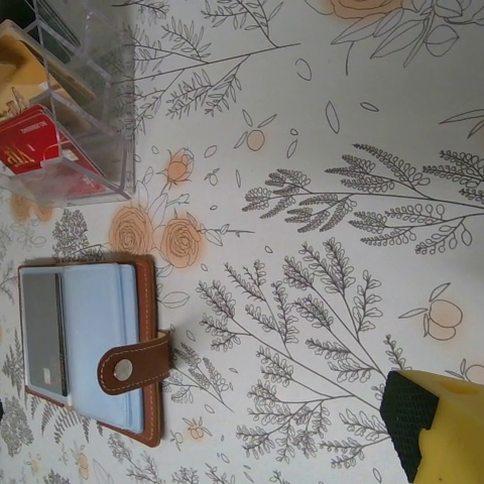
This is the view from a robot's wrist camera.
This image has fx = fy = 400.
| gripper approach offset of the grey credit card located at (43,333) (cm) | 16 |
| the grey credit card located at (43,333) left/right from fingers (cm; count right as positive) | -10 |
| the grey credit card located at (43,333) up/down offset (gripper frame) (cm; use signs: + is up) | -11 |
